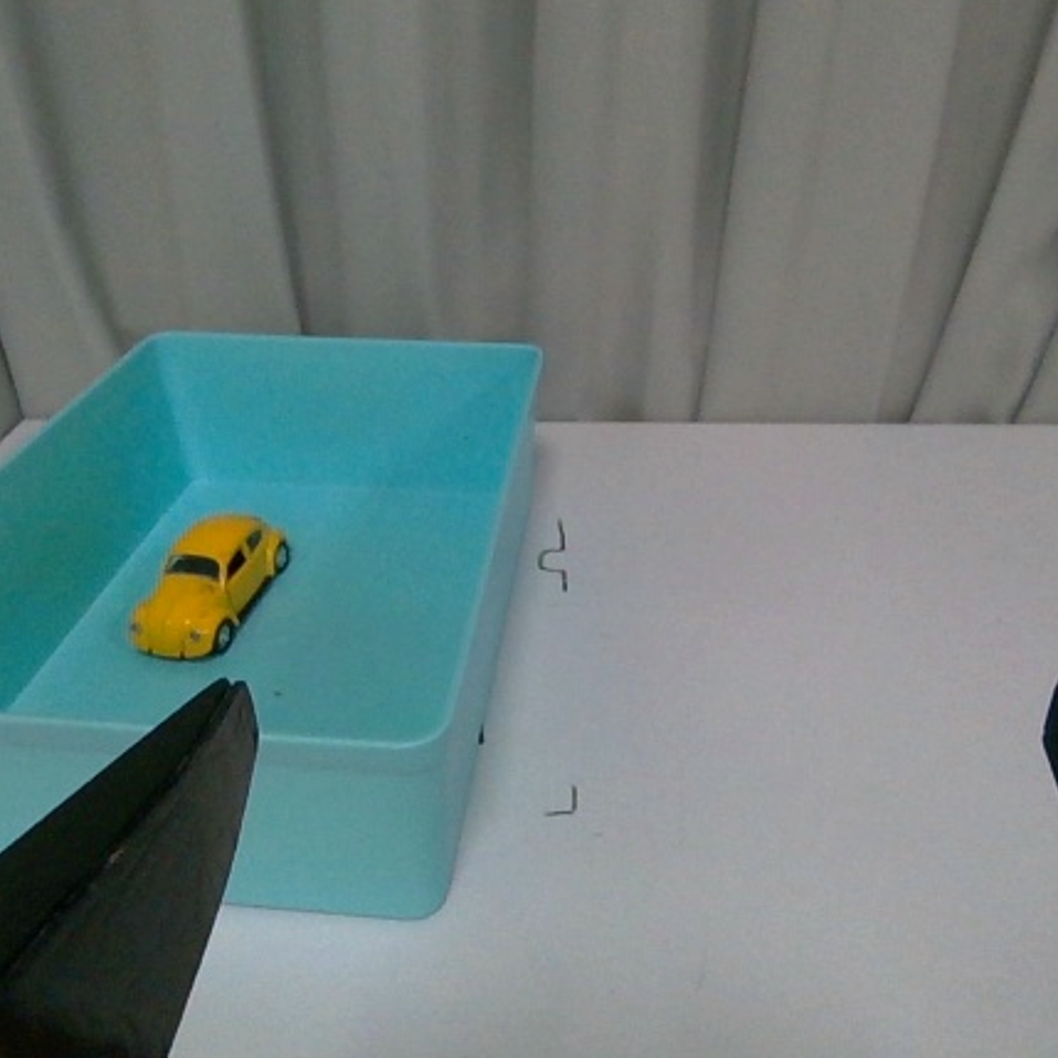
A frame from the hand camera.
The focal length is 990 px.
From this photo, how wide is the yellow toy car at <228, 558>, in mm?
Something like 46 mm.
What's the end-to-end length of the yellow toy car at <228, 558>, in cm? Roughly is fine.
Roughly 8 cm.
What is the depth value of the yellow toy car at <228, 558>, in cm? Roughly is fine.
About 48 cm from the camera.
